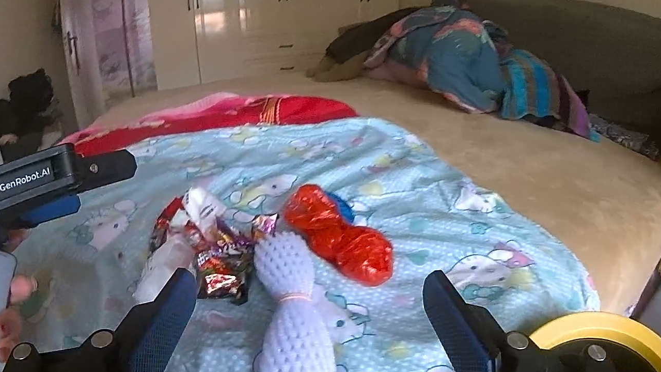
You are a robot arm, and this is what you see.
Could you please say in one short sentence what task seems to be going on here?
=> Items on a bed seem to be getting picked up or tidied with a gripper.
What distance is the red crumpled plastic bag at pixel column 344, row 236 from the camera at?
=> about 31.4 cm
Does the width of the red crumpled plastic bag at pixel column 344, row 236 exceed 9 cm?
=> no
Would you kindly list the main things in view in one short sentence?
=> There are shiny wrappers, crumpled plastic, a pale lavender bumpy object, a light blue patterned sheet, a red cloth, a heap of bedding, white cabinets and parts of a gripper.
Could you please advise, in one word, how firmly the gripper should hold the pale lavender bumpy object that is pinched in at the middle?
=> Gently
